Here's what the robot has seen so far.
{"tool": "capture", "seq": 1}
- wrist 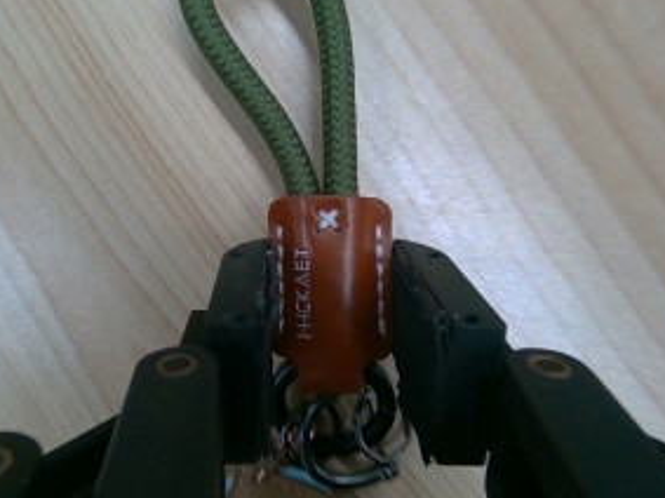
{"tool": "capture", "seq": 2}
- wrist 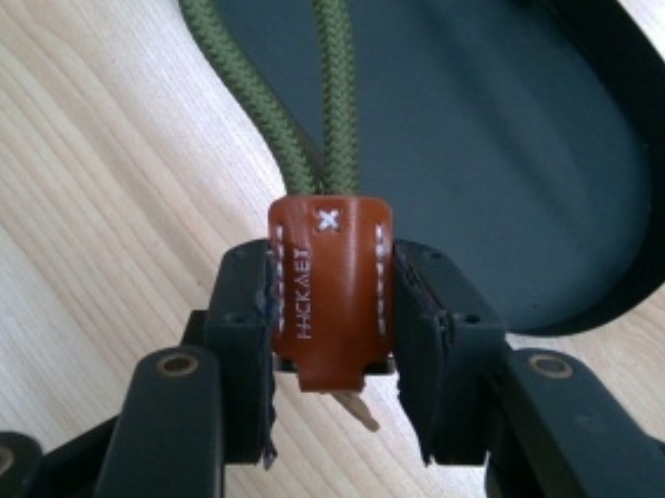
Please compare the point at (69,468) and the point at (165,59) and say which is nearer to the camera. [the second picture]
point at (69,468)
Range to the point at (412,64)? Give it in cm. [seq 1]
12.1
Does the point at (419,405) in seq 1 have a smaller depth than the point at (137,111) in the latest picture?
Yes
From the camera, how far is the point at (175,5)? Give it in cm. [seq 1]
11.8
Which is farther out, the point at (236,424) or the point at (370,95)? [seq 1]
point at (370,95)
